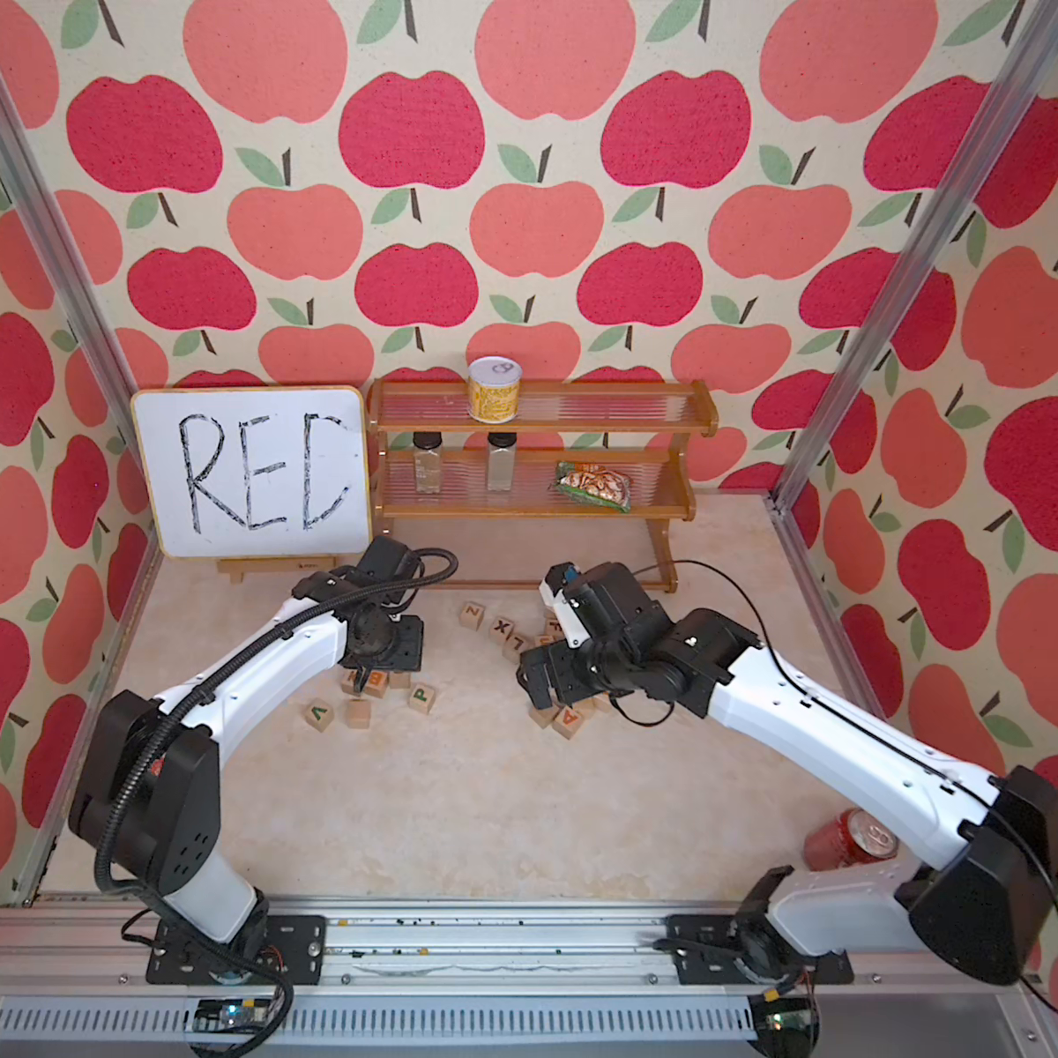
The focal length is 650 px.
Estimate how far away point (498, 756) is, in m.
0.912
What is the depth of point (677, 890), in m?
0.799
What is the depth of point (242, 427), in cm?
98.2
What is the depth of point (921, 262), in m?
0.887
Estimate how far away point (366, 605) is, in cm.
62.3
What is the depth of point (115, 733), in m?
0.457
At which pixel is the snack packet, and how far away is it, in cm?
(612, 486), 95.3 cm
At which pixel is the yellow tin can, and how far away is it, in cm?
(495, 385), 88.1 cm
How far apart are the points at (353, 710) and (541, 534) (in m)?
0.463
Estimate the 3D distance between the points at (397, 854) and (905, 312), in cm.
105.1
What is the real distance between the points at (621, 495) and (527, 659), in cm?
35.9
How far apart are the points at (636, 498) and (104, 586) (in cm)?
94.8
